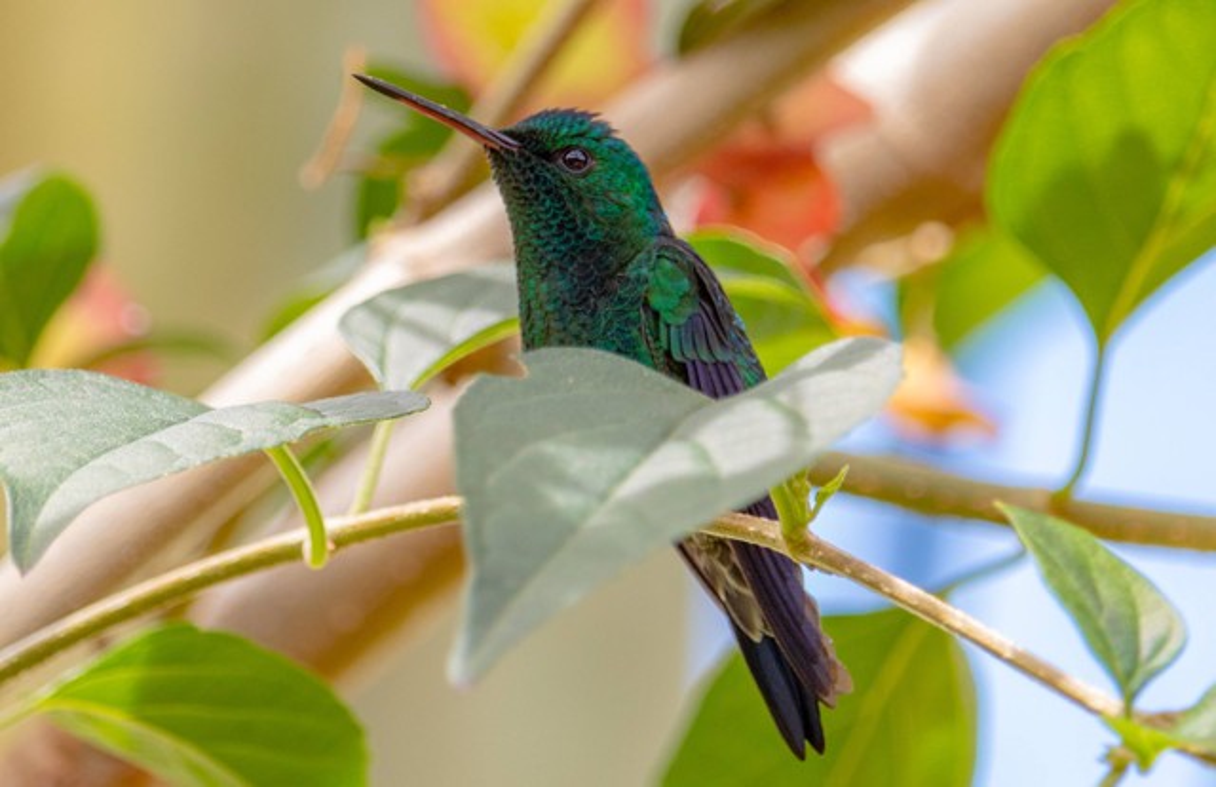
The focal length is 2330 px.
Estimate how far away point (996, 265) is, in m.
0.380
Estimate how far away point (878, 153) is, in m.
0.333
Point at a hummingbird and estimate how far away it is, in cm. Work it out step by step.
Location: (667, 331)
Edges: (531, 120), (821, 748)
Apparent span = √((821 − 531)² + (748 − 120)²) = 692 px
Actual span ≈ 8.0 cm
Distance from the camera = focal length × actual span / apparent span = 2330 × 8.0 / 692 = 26.9 cm
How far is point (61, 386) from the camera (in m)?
0.186
